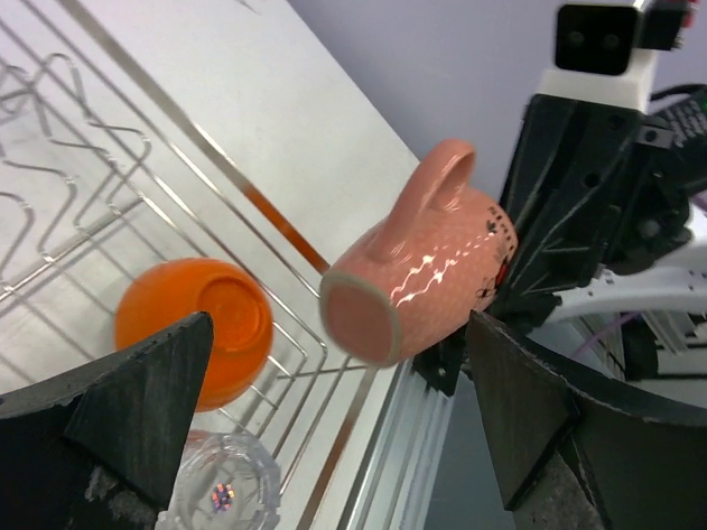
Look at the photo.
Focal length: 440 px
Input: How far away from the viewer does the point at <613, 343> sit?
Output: 1044 mm
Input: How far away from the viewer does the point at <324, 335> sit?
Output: 454 mm
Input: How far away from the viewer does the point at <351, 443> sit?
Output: 427 mm
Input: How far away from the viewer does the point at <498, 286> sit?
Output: 207 mm
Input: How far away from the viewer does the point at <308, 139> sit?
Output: 555 mm
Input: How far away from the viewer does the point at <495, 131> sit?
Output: 702 mm
